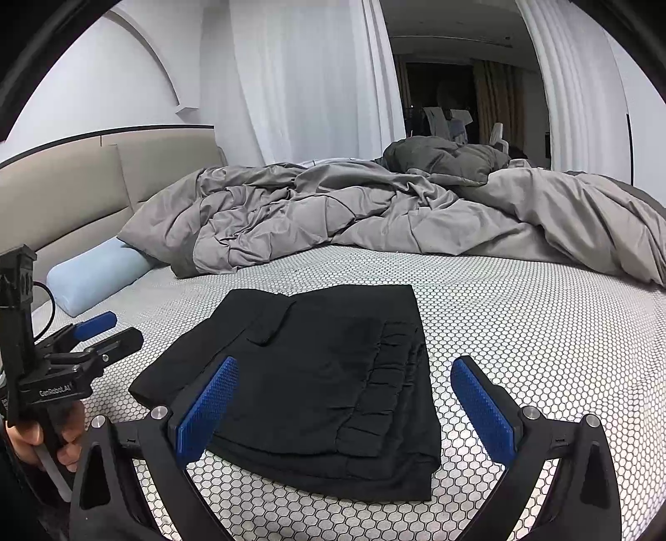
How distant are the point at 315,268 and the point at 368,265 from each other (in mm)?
119

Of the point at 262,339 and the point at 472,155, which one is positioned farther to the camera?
the point at 472,155

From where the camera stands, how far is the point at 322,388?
228 mm

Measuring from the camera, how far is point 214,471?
0.166 m

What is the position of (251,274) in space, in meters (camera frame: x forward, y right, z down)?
(0.602, -0.212, -0.016)

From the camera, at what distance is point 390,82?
165.9 cm

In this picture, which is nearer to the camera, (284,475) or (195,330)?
(284,475)

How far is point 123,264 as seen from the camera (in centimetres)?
66.1

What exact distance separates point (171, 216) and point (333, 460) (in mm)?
927

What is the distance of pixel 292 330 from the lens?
32.6cm

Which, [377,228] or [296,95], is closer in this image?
[377,228]

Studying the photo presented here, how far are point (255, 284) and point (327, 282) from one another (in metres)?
0.167

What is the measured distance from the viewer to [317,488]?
150mm

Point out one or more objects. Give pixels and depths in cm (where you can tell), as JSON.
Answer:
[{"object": "folded pants", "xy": [316, 375], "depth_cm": 24.7}, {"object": "crumpled grey duvet", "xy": [333, 217], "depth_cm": 70.8}, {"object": "beige headboard", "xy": [83, 183]}, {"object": "light blue pillow", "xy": [92, 275]}]

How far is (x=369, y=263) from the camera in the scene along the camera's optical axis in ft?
1.876

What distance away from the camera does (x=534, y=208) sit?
0.425 metres

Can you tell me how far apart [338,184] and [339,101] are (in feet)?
5.465

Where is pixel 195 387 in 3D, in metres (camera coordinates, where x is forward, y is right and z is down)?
(0.081, -0.055, 0.041)
